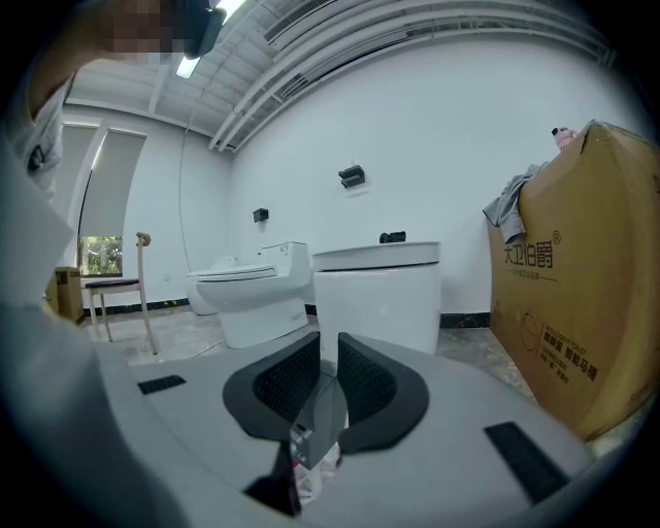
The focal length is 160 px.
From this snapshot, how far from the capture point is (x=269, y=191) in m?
1.59

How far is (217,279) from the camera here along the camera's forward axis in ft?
2.08

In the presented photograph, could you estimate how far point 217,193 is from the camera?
6.693ft

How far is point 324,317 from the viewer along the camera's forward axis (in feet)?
1.06

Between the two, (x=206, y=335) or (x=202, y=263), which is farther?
(x=202, y=263)

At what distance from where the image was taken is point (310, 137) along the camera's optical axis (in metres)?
1.26

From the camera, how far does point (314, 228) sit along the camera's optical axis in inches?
50.58

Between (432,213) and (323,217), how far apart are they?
31.18 inches

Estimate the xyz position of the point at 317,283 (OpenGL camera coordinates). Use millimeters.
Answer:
(-33, -48, -343)

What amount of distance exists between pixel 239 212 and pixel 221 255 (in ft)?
2.35

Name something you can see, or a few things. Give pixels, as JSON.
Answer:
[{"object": "grey handle", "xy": [318, 413]}]

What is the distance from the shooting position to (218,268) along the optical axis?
5.060 ft

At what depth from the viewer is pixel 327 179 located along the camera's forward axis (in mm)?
1192

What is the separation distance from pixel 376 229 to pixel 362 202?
8.77 inches

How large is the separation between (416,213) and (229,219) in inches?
99.45

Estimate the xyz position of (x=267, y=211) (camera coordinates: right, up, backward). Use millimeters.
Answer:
(-711, 549, -1610)

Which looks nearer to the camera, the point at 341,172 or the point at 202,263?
the point at 341,172
